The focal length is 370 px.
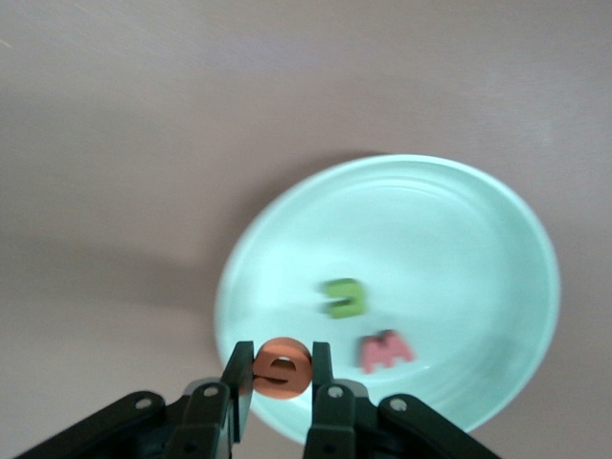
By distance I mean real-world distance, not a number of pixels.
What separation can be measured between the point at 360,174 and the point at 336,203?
2.2 cm

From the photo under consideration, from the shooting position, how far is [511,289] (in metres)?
0.23

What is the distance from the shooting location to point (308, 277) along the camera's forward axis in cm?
22.6

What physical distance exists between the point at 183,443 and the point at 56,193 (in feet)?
0.59

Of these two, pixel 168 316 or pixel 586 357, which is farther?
pixel 586 357

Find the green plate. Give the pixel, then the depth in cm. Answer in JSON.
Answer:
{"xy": [460, 230], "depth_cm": 22.0}

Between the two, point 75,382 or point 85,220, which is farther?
point 75,382

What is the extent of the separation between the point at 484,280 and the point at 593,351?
0.367 ft

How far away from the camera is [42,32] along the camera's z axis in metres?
0.19

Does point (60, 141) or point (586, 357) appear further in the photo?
point (586, 357)

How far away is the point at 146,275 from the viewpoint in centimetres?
22.7

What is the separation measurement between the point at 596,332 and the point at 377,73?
0.23 m

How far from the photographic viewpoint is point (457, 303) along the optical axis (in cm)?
23.7

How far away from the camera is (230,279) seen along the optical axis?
20.4 cm

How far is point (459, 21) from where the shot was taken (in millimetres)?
195

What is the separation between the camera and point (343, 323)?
237 millimetres

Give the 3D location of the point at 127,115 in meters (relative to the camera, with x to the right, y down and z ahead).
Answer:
(-0.096, -0.062, 0.200)

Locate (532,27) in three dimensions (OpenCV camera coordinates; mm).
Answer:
(123, -109, 198)
